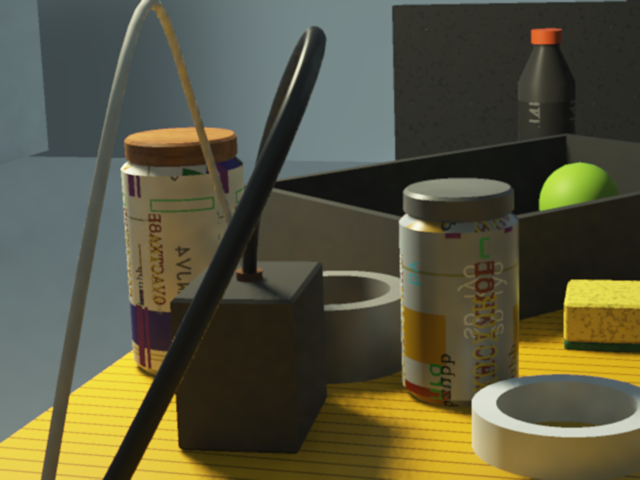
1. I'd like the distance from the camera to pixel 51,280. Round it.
I'd estimate 4.1 meters.
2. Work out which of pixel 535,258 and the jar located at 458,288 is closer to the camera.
The jar located at 458,288, it seems.
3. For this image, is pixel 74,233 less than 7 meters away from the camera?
yes
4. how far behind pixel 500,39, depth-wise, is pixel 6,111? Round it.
Around 4.5 meters deeper.
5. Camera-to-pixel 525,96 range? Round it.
1.4 meters, roughly.
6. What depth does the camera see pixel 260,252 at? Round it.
Its depth is about 1.2 meters.
